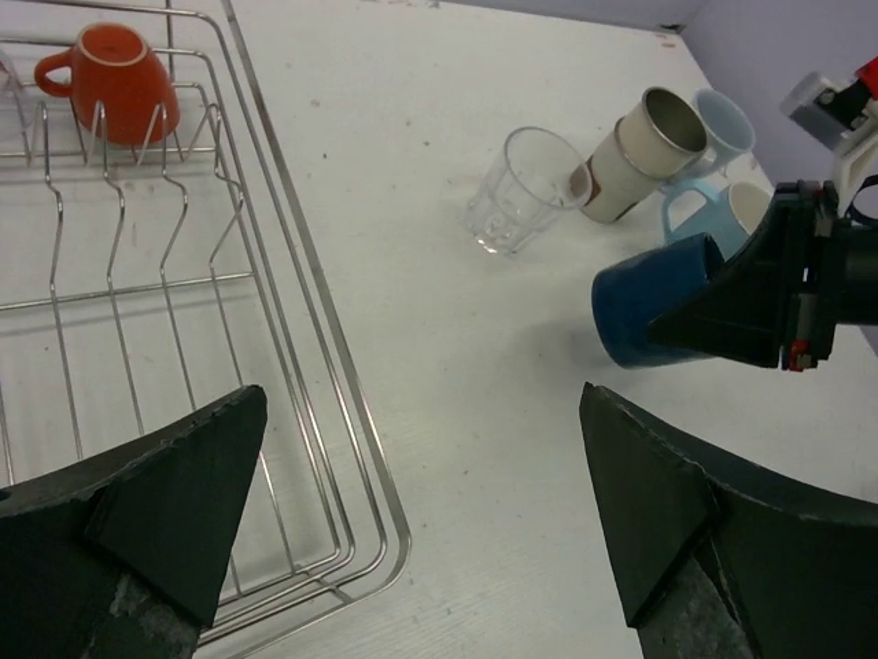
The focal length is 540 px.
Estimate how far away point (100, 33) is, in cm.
32.9
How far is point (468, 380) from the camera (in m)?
0.426
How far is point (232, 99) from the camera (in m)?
0.451
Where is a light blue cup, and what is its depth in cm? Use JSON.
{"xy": [730, 216], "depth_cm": 48.1}
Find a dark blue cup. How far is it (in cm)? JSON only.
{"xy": [650, 282], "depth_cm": 36.4}
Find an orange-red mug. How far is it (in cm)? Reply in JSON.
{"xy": [114, 67], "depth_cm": 32.4}
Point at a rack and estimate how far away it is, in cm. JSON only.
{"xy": [157, 294], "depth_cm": 36.0}
